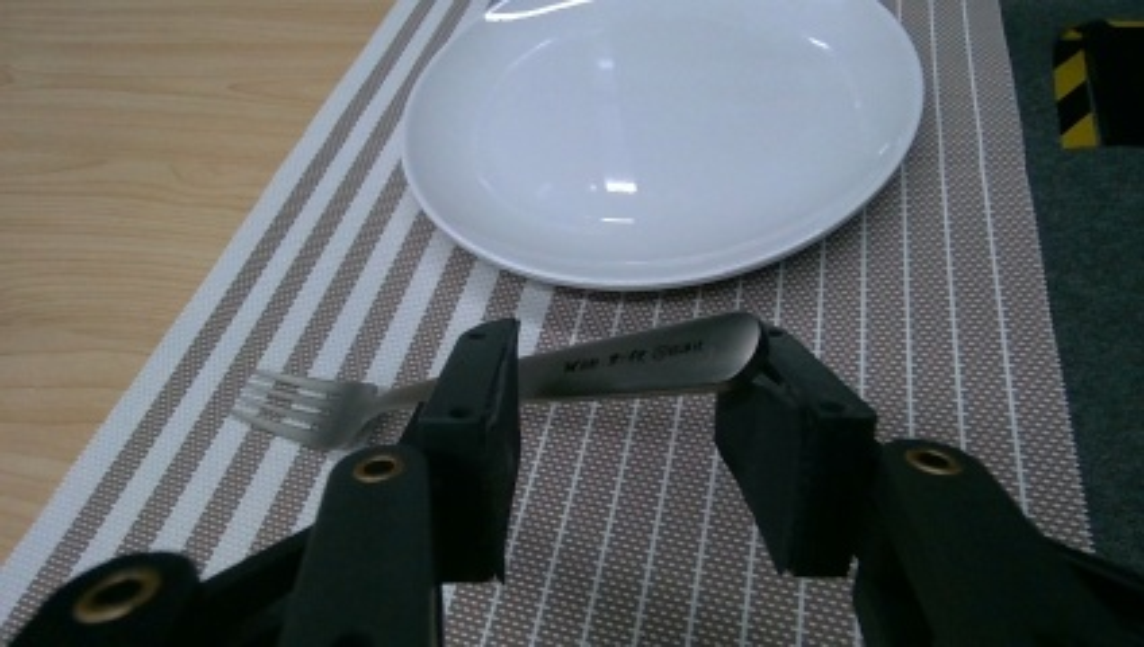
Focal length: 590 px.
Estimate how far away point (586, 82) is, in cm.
26.3
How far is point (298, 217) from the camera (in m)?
0.255
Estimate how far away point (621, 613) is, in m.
0.152
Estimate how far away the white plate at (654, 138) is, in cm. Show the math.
True size ≈ 18.6 cm
Opposite edges: (406, 144), (907, 144)
Size in the image = 907 - 406 = 501 px
Depth = focal length · true size / size in the image = 590 · 18.6 / 501 = 21.9 cm
